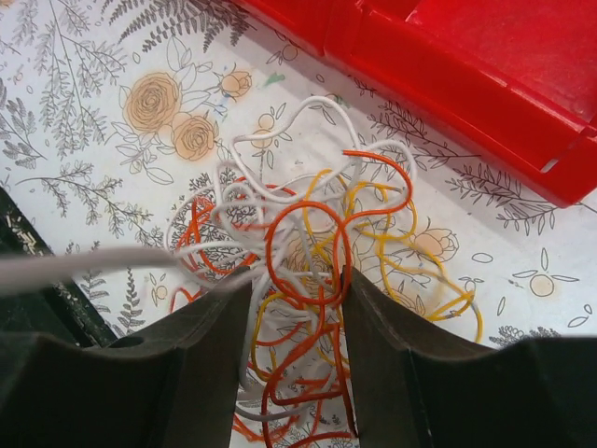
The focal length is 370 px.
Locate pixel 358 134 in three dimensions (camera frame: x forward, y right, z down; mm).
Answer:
(186, 30, -47)

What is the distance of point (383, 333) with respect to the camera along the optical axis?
0.08 metres

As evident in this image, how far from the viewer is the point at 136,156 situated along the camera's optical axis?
0.730 feet

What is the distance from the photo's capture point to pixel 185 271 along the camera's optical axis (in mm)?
201

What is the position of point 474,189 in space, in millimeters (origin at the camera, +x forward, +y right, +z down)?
(167, 81, -18)

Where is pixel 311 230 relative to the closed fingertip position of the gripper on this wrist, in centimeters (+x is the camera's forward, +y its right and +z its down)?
(3.4, 0.7, -1.8)

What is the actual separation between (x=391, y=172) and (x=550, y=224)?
0.237 feet

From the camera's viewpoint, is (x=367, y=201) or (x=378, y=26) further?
(x=367, y=201)

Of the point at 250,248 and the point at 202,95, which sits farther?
the point at 202,95

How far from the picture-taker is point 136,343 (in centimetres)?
7.1

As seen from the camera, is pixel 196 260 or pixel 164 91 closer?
pixel 196 260

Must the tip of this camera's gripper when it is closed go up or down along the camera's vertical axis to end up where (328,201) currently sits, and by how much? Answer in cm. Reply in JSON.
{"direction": "up", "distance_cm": 3.3}

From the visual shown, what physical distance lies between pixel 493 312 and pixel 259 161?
13.5cm

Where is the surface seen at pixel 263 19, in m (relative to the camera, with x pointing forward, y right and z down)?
(0.181, -0.018, -0.104)

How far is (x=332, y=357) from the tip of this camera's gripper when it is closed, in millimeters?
51

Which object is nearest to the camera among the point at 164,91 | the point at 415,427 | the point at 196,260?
the point at 415,427

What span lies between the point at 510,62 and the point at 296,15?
102mm

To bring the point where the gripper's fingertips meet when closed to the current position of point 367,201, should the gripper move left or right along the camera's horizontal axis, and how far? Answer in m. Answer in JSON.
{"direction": "right", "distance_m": 0.035}

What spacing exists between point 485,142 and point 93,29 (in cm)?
26.0

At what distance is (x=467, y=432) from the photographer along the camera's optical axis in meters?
0.05

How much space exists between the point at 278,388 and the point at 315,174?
4.26 inches

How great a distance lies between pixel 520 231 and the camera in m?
0.16

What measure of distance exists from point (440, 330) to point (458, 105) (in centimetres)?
9.5

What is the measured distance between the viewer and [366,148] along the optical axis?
0.18 m

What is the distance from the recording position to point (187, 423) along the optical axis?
69mm

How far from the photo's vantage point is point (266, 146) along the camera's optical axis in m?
0.20

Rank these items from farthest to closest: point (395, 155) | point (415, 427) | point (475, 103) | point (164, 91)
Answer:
point (164, 91)
point (395, 155)
point (475, 103)
point (415, 427)
